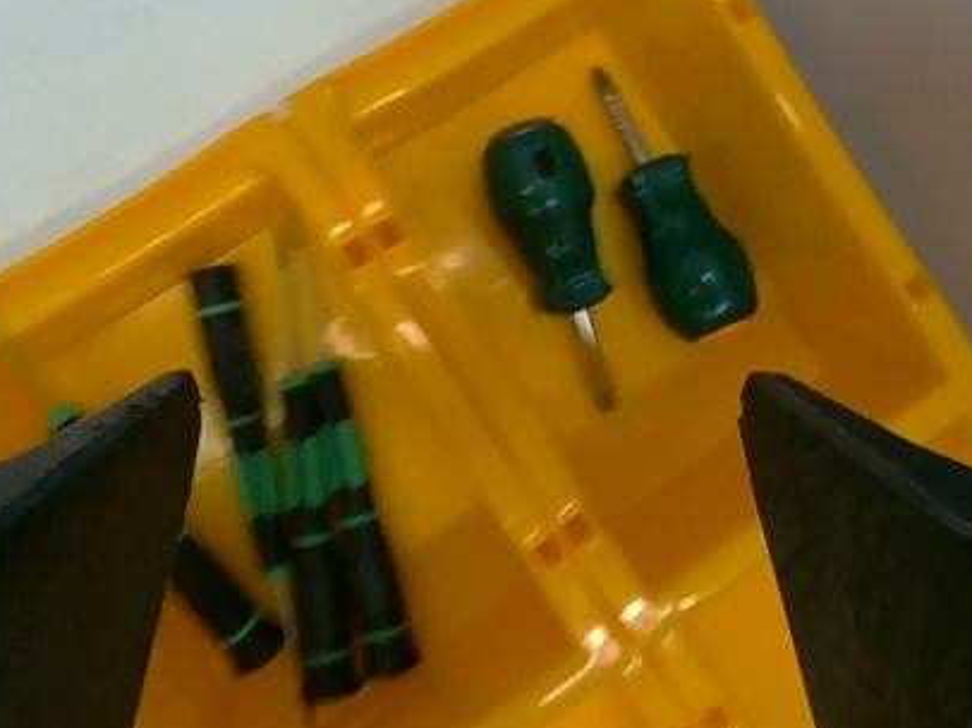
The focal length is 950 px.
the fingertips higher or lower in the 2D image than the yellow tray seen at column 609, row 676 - higher
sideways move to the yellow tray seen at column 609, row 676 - right by 3 cm
